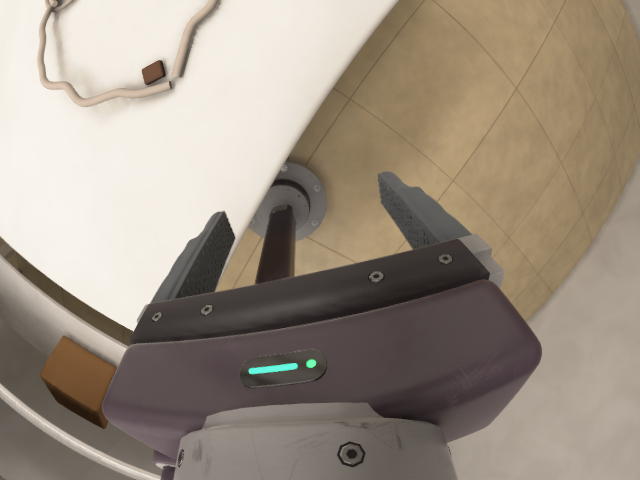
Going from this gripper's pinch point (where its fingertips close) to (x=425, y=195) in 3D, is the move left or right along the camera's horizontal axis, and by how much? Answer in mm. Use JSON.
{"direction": "right", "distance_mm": 67}

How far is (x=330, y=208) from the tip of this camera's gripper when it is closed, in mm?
953

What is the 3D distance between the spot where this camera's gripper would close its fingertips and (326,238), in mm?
1018

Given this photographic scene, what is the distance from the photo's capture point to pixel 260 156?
0.307m

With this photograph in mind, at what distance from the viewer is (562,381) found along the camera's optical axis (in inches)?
47.19

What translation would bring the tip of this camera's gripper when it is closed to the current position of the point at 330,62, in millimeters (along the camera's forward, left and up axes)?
(72, -24, 181)

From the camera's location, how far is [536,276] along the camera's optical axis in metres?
1.487

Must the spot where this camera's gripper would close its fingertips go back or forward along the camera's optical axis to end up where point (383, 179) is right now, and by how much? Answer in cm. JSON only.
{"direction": "back", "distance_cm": 2.1}

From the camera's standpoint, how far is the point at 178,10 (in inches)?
7.82

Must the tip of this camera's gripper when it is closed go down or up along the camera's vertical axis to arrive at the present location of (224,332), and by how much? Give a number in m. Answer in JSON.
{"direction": "down", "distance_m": 0.048}

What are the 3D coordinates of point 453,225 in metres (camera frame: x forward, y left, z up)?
(0.100, -0.056, 0.006)

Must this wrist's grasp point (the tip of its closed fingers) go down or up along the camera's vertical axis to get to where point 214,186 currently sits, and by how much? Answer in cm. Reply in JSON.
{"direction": "up", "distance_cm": 4.6}

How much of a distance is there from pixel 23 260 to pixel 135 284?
2.141 meters

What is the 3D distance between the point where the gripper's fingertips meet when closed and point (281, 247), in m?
0.540

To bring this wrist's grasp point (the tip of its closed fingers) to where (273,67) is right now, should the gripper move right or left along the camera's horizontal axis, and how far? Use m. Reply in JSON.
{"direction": "left", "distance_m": 0.041}

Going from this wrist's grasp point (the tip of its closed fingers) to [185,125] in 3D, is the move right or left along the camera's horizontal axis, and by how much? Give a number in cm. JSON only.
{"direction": "left", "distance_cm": 15.6}

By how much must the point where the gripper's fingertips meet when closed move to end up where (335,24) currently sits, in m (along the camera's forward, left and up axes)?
(0.048, -0.030, 0.224)

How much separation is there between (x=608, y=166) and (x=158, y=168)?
2.565 m

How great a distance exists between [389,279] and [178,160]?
32.8 centimetres

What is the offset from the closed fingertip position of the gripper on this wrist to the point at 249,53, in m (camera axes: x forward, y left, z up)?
(0.059, 0.069, 0.191)
